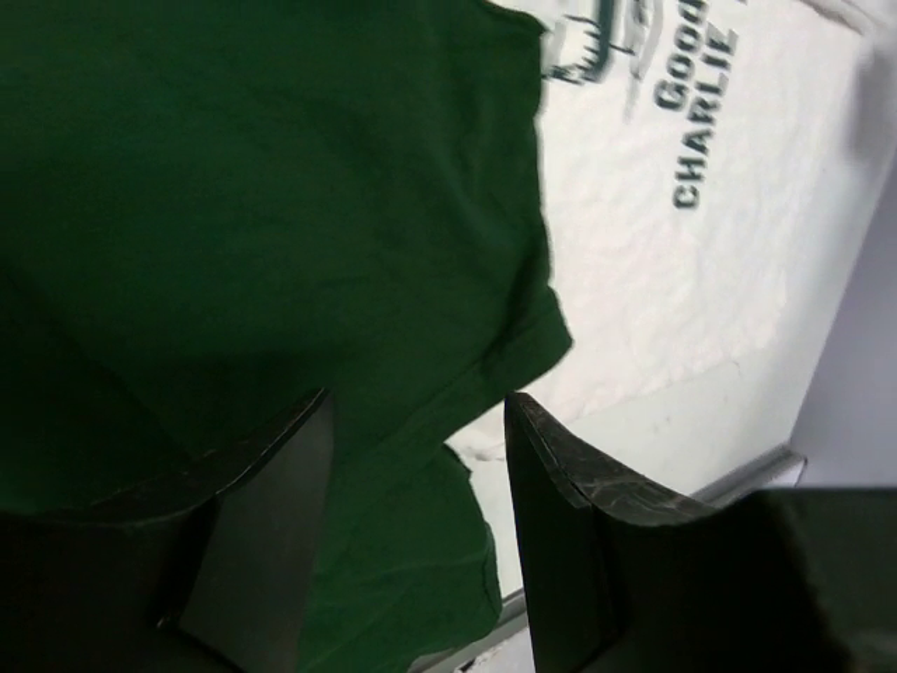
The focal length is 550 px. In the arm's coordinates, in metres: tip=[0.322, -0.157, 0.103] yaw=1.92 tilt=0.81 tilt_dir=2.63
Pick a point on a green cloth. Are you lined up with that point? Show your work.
Green cloth: at (272, 199)
Where the gripper would land if it went straight down: (294, 324)
Error right in the image ≈ -0.004 m
Error up in the image ≈ 0.046 m
Image right, in the arm's axes = (cos(yaw), sin(yaw)) = (cos(1.92), sin(1.92)) = (-0.342, 0.940)
Image up, in the arm's axes = (-sin(yaw), cos(yaw)) = (-0.940, -0.342)
Move = error right * image right + error up * image up = -0.004 * (-0.342, 0.940) + 0.046 * (-0.940, -0.342) = (-0.042, -0.019) m
New position = tip + move = (0.322, -0.157) + (-0.042, -0.019) = (0.280, -0.176) m
Distance to move = sqrt((-0.042)^2 + (-0.019)^2) = 0.046 m
Lined up (within 0.02 m)? 0.046 >= 0.02, so no
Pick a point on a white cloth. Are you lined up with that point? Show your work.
White cloth: at (695, 125)
Where the gripper would land if it went straight down: (294, 324)
Error right in the image ≈ 0.264 m
Error up in the image ≈ 0.067 m
Image right, in the arm's axes = (cos(yaw), sin(yaw)) = (cos(1.92), sin(1.92)) = (-0.342, 0.940)
Image up, in the arm's axes = (-sin(yaw), cos(yaw)) = (-0.940, -0.342)
Move = error right * image right + error up * image up = 0.264 * (-0.342, 0.940) + 0.067 * (-0.940, -0.342) = (-0.153, 0.225) m
New position = tip + move = (0.322, -0.157) + (-0.153, 0.225) = (0.169, 0.068) m
Distance to move = sqrt((-0.153)^2 + 0.225^2) = 0.272 m
Lined up (within 0.02 m)? 0.272 >= 0.02, so no
